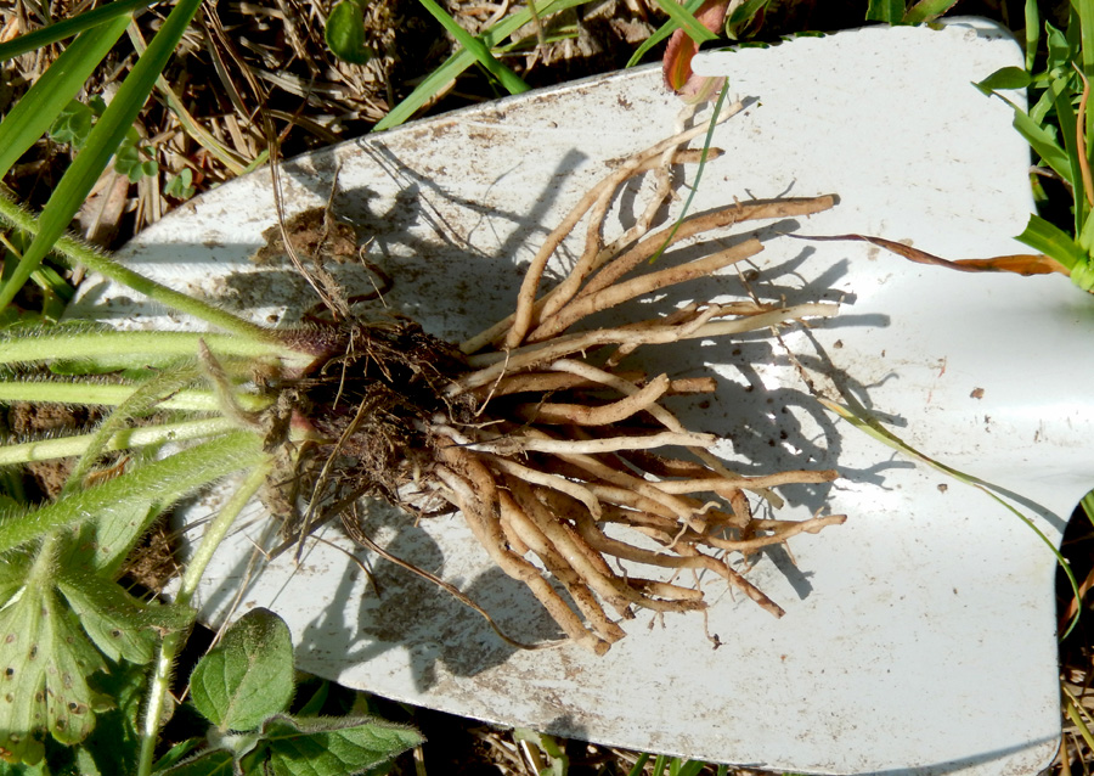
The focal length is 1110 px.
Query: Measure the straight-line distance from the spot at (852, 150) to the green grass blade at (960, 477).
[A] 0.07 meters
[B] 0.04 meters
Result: [B] 0.04 meters
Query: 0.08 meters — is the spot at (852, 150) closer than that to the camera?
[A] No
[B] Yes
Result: [A] No
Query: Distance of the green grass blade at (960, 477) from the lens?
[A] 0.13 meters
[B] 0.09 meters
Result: [A] 0.13 meters
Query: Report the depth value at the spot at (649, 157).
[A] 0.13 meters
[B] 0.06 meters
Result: [A] 0.13 meters
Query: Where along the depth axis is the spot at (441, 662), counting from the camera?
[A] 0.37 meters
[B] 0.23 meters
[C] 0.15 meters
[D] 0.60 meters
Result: [C] 0.15 meters
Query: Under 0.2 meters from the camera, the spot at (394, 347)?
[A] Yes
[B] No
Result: [A] Yes
